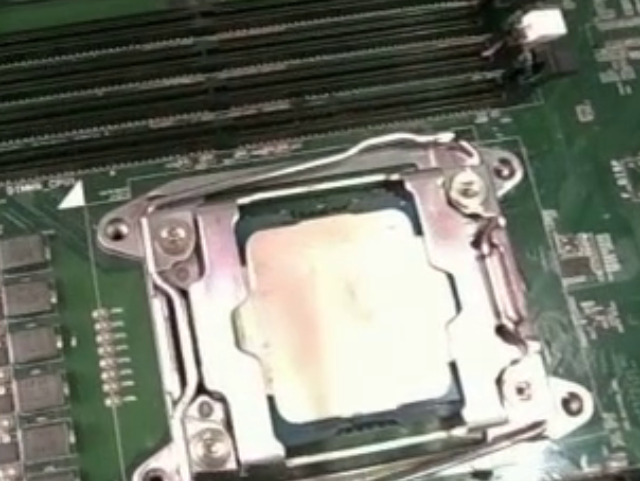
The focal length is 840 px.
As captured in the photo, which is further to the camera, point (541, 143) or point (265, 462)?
point (541, 143)

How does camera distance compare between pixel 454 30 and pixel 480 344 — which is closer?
pixel 480 344

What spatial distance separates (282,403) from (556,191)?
0.086 m

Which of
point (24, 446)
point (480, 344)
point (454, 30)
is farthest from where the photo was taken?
point (454, 30)

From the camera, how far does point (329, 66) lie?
0.681 feet

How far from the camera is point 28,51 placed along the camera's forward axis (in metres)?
0.192

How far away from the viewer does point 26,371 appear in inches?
7.03

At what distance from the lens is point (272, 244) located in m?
0.189

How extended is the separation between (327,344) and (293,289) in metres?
0.014

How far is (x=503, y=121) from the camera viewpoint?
216 millimetres

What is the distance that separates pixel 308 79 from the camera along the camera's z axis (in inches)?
8.08

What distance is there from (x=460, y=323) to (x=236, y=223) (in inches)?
2.14

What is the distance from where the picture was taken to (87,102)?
0.633 ft

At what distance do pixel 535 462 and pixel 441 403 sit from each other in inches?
0.97

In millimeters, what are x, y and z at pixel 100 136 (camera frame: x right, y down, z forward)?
(-52, -24, 193)

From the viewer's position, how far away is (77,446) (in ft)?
0.587

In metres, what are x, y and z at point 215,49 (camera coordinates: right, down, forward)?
(-0.026, -0.047, 0.202)
